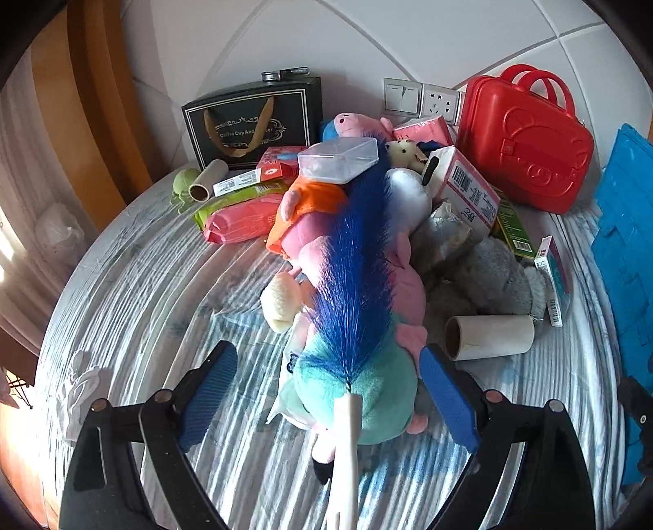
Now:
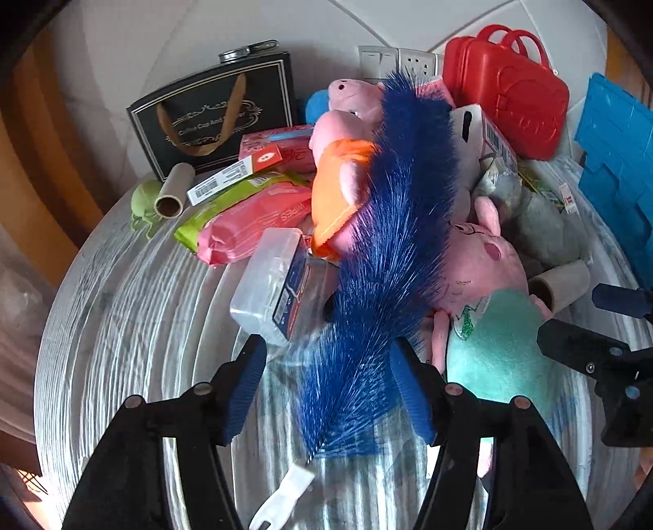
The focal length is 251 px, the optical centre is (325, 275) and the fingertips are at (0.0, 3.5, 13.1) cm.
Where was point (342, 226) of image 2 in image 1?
[283, 235]
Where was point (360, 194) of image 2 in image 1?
[292, 215]
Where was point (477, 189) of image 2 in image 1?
[422, 227]
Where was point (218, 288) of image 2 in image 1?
[209, 259]
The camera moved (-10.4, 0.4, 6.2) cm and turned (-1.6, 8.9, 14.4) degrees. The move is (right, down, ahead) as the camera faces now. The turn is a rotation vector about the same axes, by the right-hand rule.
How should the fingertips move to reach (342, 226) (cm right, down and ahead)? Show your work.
Match in image 1: (283, 235)
Lens distortion: small
Without the rotation = (283, 235) rotated by (1.6, -8.9, -14.4) degrees = (232, 243)
Disparity in x = 232 − 342 = -110 px
Pixels from centre = 232 − 325 = -93 px
Depth = (focal length × move right − pixels from centre × move ahead) / disparity = (251 × (-10.4) − (-93) × 6.2) / (-110) = (-2610.4 − (-576.6)) / (-110) = -2033.8 / (-110) = 18.5 cm
Right of the camera = (x − centre x) × depth / focal length = (342 − 325) × 18.5 / 251 = 1.3 cm
Down from the camera = (y − centre y) × depth / focal length = (226 − 275) × 18.5 / 251 = -3.6 cm
Offset = (right, down, depth) − fingertips = (1.3, -3.6, 18.5) − (0.0, 3.5, 13.1) = (1.3, -7.1, 5.4) cm
Would closing now pinch that exact spot? no
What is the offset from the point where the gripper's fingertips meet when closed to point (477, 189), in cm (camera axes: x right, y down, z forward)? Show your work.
Match in image 1: (422, 227)
Lens distortion: too large to triangulate
Depth by eye ≈ 18.9 cm
Right of the camera ≈ 13.9 cm
Down from the camera ≈ -7.9 cm
Offset = (right, down, depth) − fingertips = (13.9, -7.9, 18.9) − (0.0, 3.5, 13.1) = (13.9, -11.4, 5.8) cm
Would closing now pinch that exact spot? no
